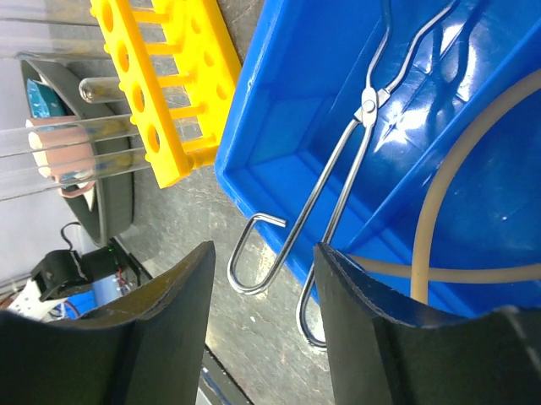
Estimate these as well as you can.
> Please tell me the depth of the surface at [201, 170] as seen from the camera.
0.379 meters
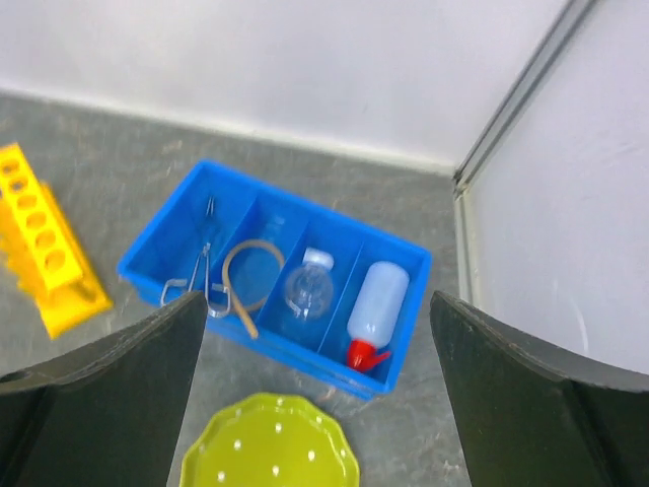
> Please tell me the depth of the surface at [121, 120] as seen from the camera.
0.683 meters
